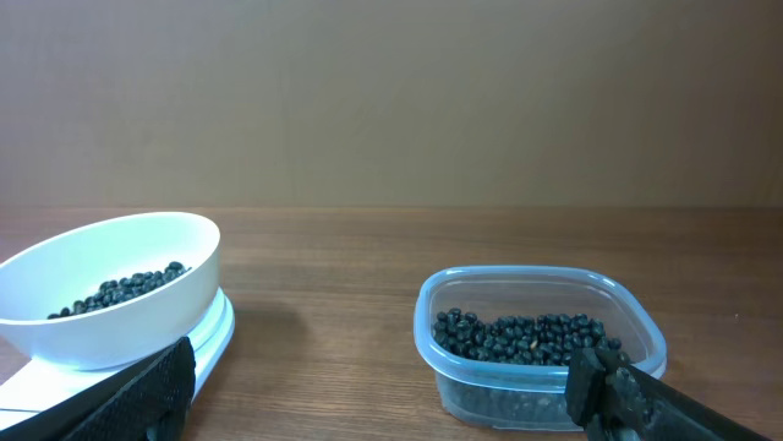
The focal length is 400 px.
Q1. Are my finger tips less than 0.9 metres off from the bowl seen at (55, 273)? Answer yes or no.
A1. Yes

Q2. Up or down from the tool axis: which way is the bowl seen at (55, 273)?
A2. Down

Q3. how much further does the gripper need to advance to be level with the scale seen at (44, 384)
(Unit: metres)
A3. 0.149 metres

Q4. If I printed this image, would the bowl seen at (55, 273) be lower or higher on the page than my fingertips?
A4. Higher

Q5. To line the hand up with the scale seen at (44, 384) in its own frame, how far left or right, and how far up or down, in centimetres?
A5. Left by 26.4 centimetres, then down by 16.9 centimetres

